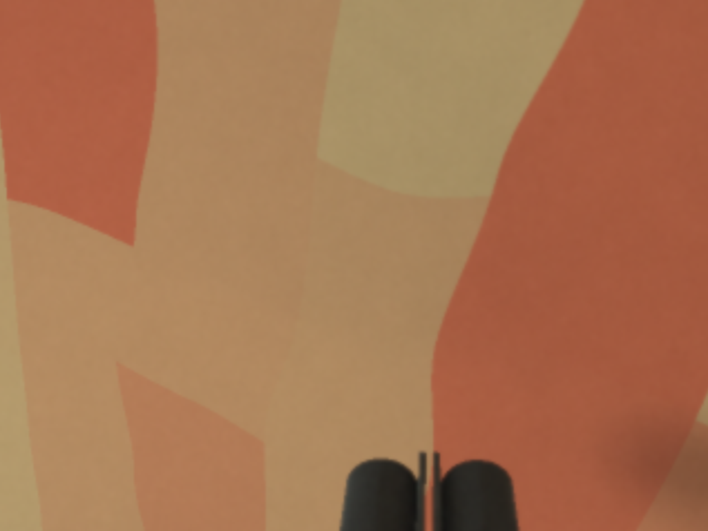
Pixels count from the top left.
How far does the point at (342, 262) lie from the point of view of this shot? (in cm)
15.6 cm
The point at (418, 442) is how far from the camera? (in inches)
6.6 in
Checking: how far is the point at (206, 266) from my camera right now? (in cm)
17.2 cm
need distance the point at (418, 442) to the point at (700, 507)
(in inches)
2.1 in
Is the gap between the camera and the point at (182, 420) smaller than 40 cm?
Yes
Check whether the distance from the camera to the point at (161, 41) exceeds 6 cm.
Yes
